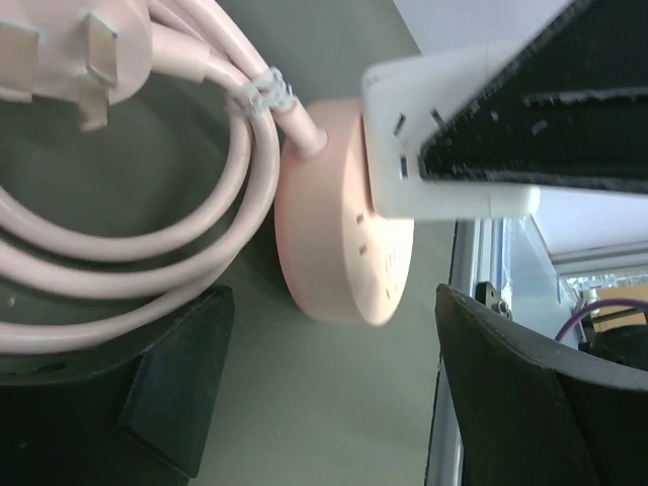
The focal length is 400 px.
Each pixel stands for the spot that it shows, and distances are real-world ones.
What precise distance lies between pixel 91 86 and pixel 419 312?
0.763 ft

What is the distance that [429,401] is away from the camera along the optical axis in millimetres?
264

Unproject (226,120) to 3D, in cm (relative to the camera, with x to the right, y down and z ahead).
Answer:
(-4.4, -5.3, 17.0)

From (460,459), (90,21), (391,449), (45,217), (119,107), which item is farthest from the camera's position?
(460,459)

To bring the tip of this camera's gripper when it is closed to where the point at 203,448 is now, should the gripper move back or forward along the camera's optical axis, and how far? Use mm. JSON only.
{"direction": "back", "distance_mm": 33}

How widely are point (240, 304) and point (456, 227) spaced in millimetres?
260

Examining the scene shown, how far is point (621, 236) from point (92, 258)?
684 millimetres

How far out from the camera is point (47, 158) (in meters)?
0.114

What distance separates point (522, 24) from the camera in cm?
38.1

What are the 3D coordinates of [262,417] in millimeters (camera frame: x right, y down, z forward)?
(-26, 69, 157)

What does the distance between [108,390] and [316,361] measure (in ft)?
0.413

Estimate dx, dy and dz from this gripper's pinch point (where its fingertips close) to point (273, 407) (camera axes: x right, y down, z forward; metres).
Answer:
(-0.024, 0.048, 0.013)

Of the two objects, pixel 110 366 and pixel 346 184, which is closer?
pixel 110 366

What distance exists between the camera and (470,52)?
127mm

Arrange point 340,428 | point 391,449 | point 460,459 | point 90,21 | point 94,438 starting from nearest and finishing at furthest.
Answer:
point 94,438, point 90,21, point 340,428, point 391,449, point 460,459

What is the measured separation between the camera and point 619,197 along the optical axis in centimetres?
52.6

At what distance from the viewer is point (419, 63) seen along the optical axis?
13.5 centimetres

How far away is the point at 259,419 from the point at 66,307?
0.083 m

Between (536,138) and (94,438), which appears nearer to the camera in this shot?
(94,438)

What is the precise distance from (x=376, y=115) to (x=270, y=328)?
0.096 metres

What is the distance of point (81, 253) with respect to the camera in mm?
111

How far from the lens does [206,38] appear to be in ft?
0.373

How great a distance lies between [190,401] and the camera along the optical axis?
106 millimetres

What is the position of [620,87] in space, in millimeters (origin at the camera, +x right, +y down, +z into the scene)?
(75, -40, 101)

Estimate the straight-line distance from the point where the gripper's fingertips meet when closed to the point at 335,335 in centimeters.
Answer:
5.8

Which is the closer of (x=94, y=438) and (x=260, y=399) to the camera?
(x=94, y=438)

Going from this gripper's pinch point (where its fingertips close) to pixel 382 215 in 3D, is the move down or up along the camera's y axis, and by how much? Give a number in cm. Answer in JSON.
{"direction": "up", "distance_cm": 3.0}
